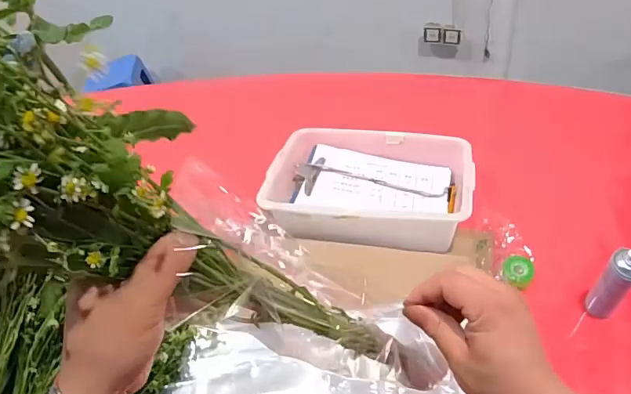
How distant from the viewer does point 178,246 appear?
10.54 inches

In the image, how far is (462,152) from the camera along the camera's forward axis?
3.249 feet

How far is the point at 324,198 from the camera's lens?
3.225ft

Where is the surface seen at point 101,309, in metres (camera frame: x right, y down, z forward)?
(-0.122, 0.058, 0.248)

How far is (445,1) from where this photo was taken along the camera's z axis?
6.824ft

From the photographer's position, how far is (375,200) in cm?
98.1

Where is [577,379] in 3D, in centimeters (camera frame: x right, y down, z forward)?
(50.9, 34.1, 79.0)

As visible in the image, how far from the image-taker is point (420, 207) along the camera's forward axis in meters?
0.98

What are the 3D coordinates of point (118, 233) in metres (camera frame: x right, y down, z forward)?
(-0.113, 0.017, 0.261)

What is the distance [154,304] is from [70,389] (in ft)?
0.26

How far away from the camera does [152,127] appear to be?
0.880 ft

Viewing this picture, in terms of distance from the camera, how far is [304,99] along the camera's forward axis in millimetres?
2028

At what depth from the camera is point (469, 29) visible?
2.16 m
